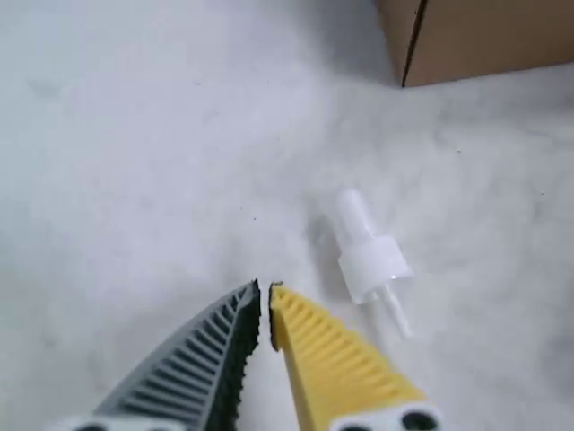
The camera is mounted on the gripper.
**Question:** Depth estimate for the surface at (107, 147), please.
**Answer:** 7.5 inches

**Question:** Give the depth of the surface at (191, 265) relative to the camera.
**Answer:** 6.5 inches

**Question:** What is the direct line distance between the surface at (191, 265) and the surface at (19, 172)?
**Answer:** 3.8 inches

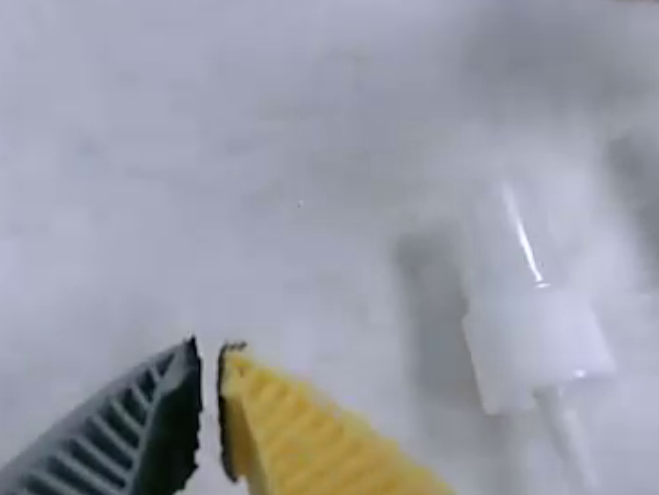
**Question:** Depth estimate for the surface at (499, 37), please.
**Answer:** 7.5 inches

**Question:** Give the depth of the surface at (528, 326) relative to the camera.
**Answer:** 6.4 inches

**Question:** What is the direct line distance between the surface at (37, 51) and the surface at (654, 354)?
**Answer:** 5.7 inches

